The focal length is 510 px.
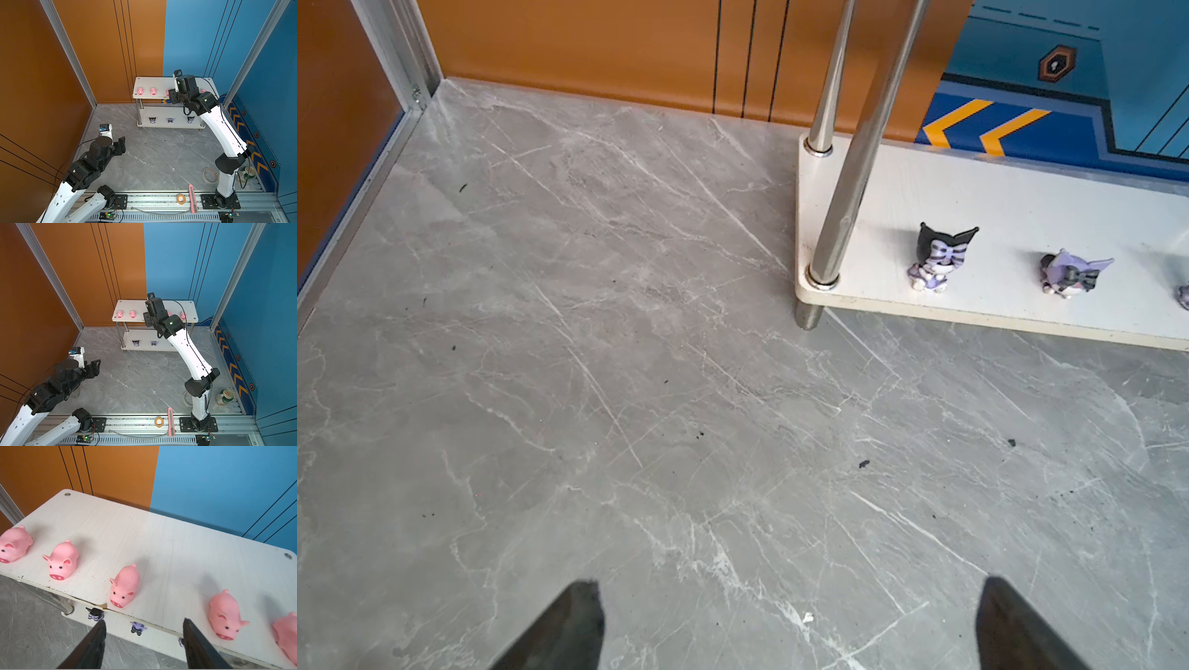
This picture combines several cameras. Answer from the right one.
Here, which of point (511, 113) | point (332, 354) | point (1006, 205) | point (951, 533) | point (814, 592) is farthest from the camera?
point (511, 113)

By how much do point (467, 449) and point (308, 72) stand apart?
1.184ft

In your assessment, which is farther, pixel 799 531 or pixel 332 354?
pixel 332 354

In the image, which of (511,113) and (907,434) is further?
(511,113)

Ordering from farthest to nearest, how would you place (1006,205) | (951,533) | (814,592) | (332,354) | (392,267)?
(1006,205), (392,267), (332,354), (951,533), (814,592)

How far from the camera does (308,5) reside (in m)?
0.478

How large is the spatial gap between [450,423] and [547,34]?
42.2 cm

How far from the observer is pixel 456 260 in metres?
0.481

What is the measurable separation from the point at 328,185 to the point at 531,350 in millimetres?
262

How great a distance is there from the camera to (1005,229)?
0.482 metres

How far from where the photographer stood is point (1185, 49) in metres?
0.554

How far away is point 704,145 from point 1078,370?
0.465m

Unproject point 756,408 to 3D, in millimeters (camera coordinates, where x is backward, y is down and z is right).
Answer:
(-435, 57, 13)

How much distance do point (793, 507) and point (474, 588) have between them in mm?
219

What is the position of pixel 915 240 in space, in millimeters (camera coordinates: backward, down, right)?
(-463, -84, 164)

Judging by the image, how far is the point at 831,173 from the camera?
49.6 cm

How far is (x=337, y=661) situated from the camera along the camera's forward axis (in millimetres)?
331

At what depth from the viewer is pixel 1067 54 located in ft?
1.864

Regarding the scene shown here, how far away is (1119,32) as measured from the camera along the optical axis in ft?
1.781

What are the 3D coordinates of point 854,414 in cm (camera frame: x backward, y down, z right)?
(-43.9, 6.4, 9.9)

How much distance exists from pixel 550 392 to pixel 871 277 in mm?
281

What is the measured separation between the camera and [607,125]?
0.591 meters

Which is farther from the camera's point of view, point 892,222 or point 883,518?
point 892,222
